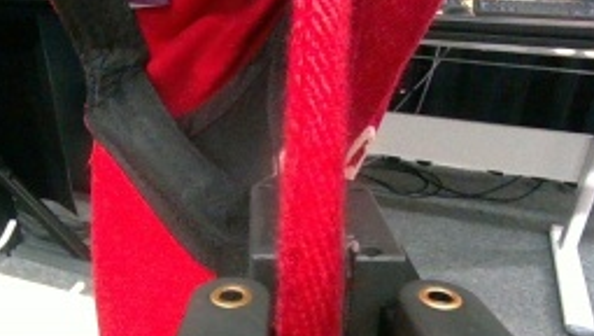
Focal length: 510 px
<question>Does the spot at (x=294, y=206) sit beyond the 3.9 centimeters mark from the camera? Reply YES or NO.</question>
<answer>YES</answer>
<question>Does the spot at (x=429, y=194) sit beyond the 120 centimeters mark from the camera? Reply YES or NO.</question>
<answer>YES</answer>
<question>Does the spot at (x=543, y=89) sit beyond the 120 centimeters mark from the camera? Reply YES or NO.</question>
<answer>YES</answer>
<question>Does the spot at (x=50, y=323) sit beyond the 80 centimeters mark from the camera? Reply YES or NO.</question>
<answer>NO</answer>
<question>Does the spot at (x=567, y=241) sit beyond the 200 centimeters mark from the camera? Reply YES or NO.</question>
<answer>NO</answer>
